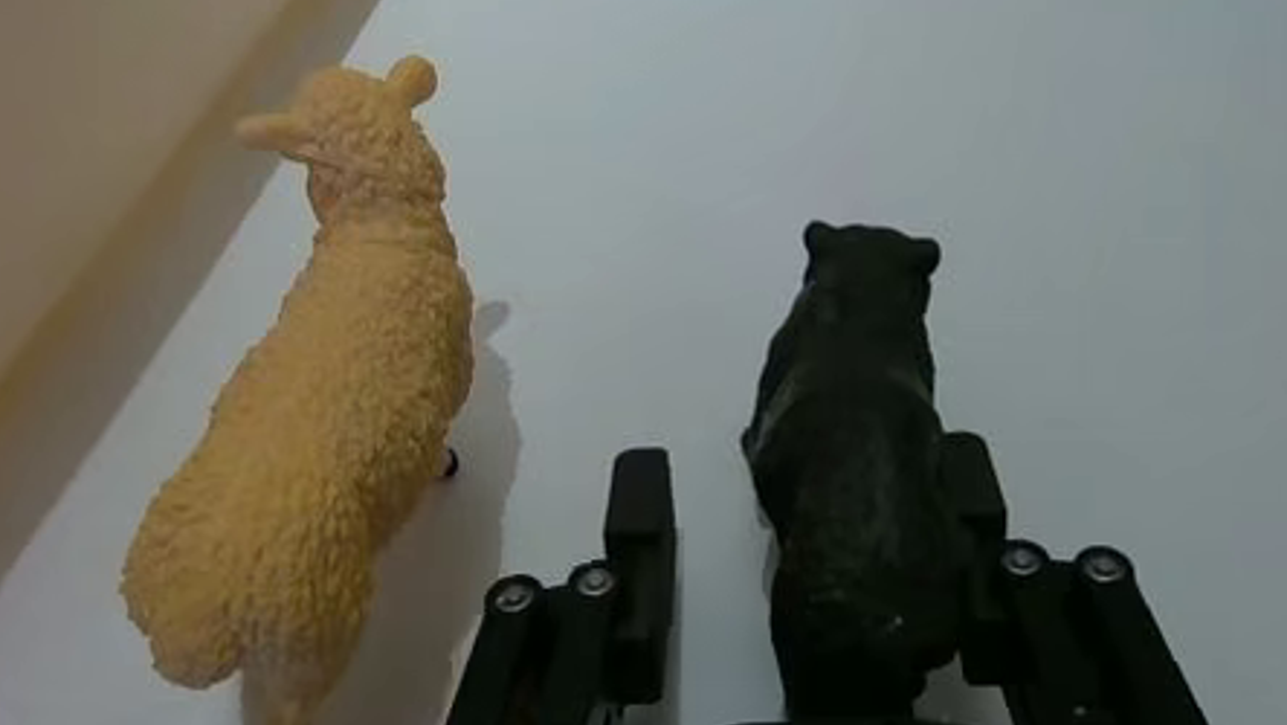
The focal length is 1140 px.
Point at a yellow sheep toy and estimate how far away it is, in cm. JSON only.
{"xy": [328, 390], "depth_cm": 14.2}
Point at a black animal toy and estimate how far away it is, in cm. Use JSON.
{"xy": [850, 421], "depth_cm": 15.4}
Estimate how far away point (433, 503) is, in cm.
19.4
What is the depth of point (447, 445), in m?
0.203
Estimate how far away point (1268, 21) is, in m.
0.343
